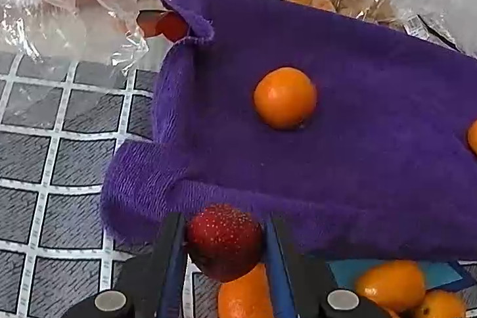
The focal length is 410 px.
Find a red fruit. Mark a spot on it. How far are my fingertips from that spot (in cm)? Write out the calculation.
Where the fingertips would meet: at (223, 226), depth ≈ 13.1 cm
Red fruit: at (225, 238), depth ≈ 11.0 cm
Ahead = object depth − fingertip depth = 11.0 − 13.1 = -2.1 cm
Right of the fingertips ≈ 0.1 cm
Down from the fingertips ≈ -0.2 cm
Distance = √(ahead² + right² + down²) = √((-2.1)² + 0.1² + (-0.2)²) = 2.1 cm
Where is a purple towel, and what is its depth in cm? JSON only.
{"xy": [382, 176], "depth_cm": 26.6}
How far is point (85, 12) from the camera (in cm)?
27.3
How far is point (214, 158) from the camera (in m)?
0.243
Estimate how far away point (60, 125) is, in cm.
24.2
